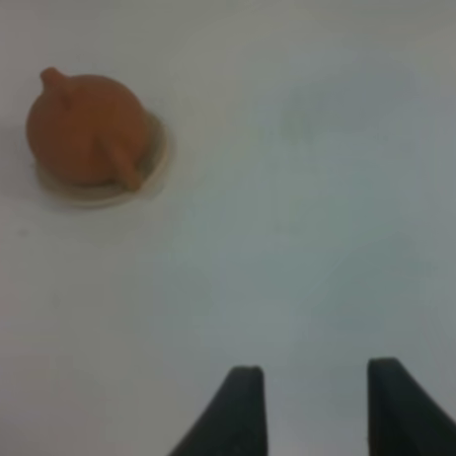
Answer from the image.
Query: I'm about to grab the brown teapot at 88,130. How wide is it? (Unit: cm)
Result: ~9.3 cm
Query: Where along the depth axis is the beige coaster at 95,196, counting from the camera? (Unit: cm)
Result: ~47.5 cm
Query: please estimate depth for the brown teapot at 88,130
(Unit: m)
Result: ~0.450 m
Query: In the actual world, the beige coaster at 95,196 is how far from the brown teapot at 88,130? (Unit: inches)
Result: ~2.1 in
